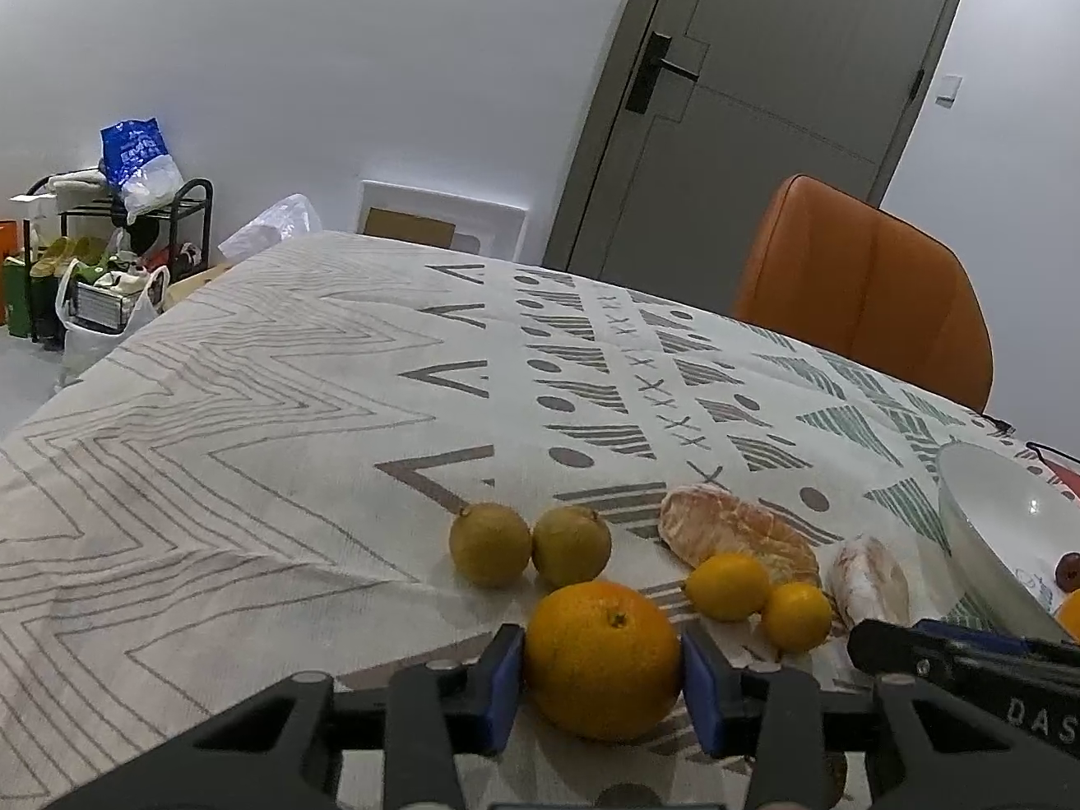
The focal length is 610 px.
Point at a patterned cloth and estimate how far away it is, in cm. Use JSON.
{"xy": [225, 515], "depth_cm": 16.9}
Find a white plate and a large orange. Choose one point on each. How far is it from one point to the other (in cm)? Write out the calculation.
White plate: pixel (1007, 526), depth ≈ 33.9 cm
Large orange: pixel (600, 649), depth ≈ 13.5 cm
Offset across the image ≈ 26.4 cm
Depth offset = 33.9 - 13.5 = 20.4 cm
Distance = √(offset across the image² + depth offset²) = √(26.4² + 20.4²) = 33.4 cm
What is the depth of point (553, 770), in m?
0.144
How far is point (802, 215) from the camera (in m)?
0.685
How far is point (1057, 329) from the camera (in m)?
0.953
